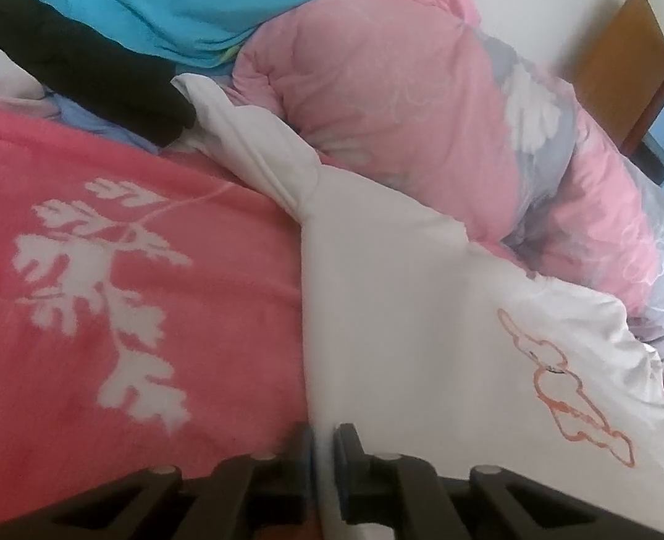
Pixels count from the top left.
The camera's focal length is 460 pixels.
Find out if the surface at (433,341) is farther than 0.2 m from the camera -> yes
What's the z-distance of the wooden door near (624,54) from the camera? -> The wooden door near (624,54) sits about 199.4 cm away.
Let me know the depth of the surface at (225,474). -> 8.6 cm from the camera.
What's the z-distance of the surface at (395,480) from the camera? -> Roughly 8.8 cm.
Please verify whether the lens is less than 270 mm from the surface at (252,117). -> no
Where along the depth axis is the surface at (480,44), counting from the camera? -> Maybe 53.1 cm.
